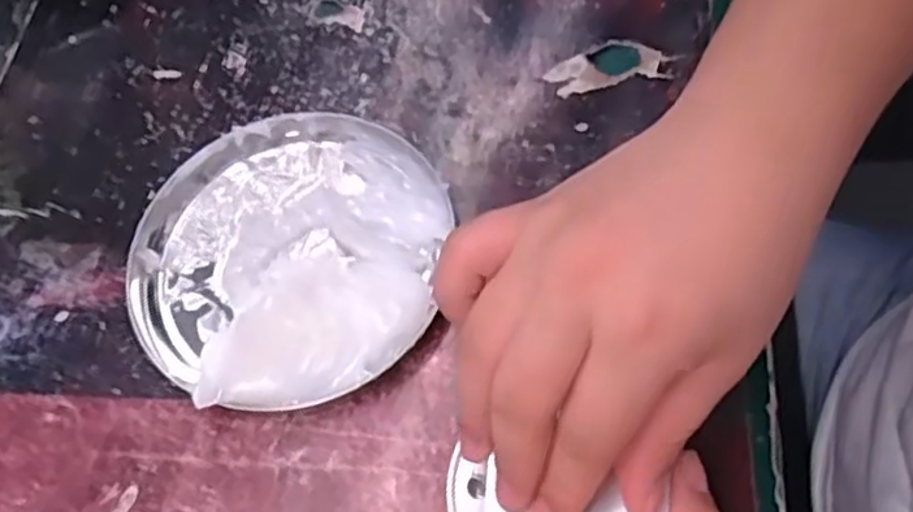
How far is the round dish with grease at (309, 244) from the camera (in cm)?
32.3
